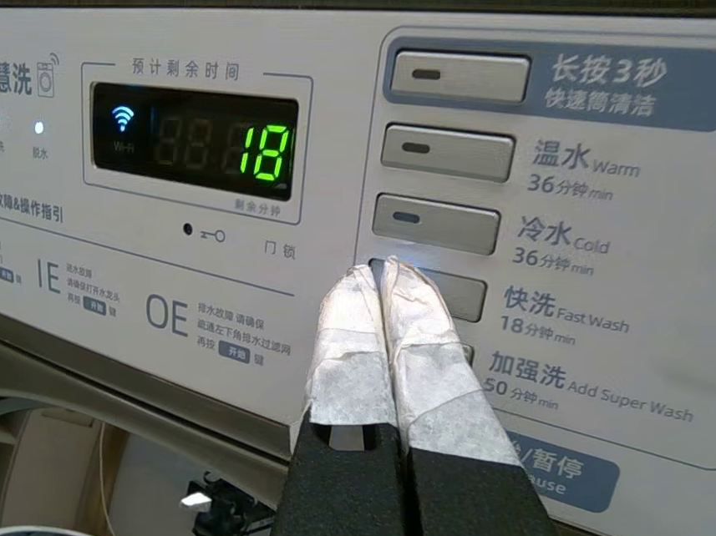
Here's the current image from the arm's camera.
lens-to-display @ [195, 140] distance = 16.6 centimetres
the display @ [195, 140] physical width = 2.9 centimetres
